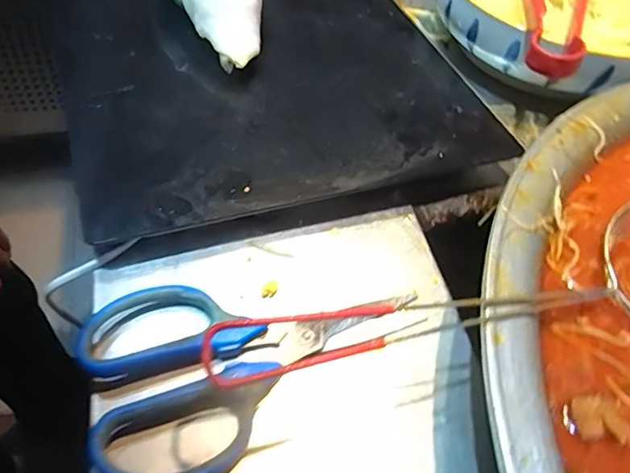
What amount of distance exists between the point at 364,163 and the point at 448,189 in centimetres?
7.0

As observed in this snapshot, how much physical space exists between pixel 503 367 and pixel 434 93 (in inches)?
9.46

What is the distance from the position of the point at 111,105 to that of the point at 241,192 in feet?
0.37

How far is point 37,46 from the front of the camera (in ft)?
3.21

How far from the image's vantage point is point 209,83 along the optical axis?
1.346 ft

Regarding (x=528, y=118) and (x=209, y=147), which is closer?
(x=209, y=147)

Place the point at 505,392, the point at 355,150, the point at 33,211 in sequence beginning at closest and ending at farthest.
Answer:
1. the point at 505,392
2. the point at 355,150
3. the point at 33,211

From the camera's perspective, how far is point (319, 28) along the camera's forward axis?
439mm

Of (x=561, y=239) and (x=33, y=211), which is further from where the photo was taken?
(x=33, y=211)

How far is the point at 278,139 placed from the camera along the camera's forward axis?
33.9cm

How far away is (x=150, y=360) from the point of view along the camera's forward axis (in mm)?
251

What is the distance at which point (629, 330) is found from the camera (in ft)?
0.88

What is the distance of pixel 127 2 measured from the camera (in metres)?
0.50

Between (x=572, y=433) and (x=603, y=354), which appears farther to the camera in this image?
(x=603, y=354)

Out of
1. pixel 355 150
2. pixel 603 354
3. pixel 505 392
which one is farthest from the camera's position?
pixel 355 150

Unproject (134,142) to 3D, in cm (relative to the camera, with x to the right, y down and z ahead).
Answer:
(-11.7, -6.1, 32.1)

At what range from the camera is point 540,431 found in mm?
217

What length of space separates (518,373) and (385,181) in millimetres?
149

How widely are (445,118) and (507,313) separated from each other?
0.18m

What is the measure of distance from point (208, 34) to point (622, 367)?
32.6cm

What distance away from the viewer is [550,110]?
0.45 meters

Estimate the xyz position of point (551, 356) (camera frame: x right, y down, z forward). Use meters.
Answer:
(0.114, 0.058, 0.253)

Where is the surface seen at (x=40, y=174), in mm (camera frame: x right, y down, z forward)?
(-655, -149, 1182)
